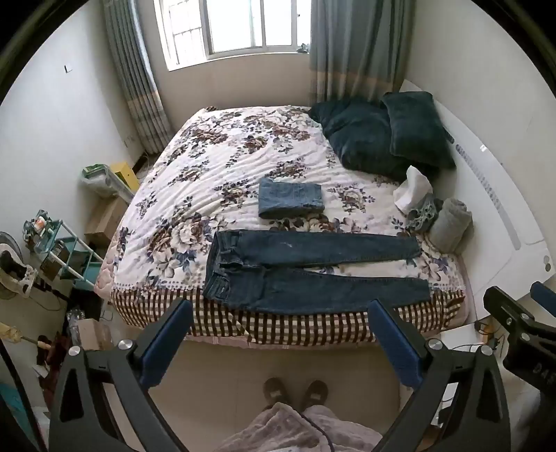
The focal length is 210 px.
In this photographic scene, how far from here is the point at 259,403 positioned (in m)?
0.866

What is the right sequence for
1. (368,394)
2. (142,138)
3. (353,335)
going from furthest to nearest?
1. (142,138)
2. (368,394)
3. (353,335)

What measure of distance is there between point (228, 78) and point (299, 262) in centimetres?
193.3

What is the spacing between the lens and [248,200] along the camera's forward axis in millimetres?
1017

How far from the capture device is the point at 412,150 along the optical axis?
0.946 m

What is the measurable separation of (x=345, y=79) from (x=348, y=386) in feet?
7.584

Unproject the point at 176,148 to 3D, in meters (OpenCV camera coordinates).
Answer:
(-0.778, -0.654, 1.371)

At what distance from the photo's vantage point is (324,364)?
0.988m

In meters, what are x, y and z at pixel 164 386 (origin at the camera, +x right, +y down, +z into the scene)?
(-0.681, 0.886, 0.881)

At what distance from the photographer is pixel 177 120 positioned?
2030 millimetres

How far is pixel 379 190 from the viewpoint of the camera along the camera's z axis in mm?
1055

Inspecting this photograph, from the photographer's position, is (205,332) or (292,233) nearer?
(205,332)

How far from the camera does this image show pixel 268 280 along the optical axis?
778 mm

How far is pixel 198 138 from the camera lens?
1.414 meters

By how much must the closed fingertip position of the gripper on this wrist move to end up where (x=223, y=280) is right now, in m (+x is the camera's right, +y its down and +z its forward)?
(-0.206, 0.129, 0.626)

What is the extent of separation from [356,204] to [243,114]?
1263mm

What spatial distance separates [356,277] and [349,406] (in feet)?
2.492

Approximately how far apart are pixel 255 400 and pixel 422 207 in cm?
132.5

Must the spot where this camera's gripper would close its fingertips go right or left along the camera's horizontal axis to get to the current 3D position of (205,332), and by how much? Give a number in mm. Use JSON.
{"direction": "left", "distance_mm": 273}

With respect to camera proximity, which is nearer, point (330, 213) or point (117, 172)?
point (330, 213)

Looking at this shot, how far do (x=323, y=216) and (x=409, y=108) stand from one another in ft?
3.214

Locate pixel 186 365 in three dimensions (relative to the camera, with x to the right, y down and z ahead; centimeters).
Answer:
(-53.7, 74.3, 97.0)

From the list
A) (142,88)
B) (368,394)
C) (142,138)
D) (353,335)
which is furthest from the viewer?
(142,138)

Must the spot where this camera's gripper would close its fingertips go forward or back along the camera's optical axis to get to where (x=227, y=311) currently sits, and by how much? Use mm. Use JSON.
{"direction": "forward", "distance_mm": 578}

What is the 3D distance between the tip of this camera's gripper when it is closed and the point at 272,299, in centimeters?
63.7

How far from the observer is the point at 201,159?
4.082 ft

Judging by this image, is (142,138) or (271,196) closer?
(271,196)
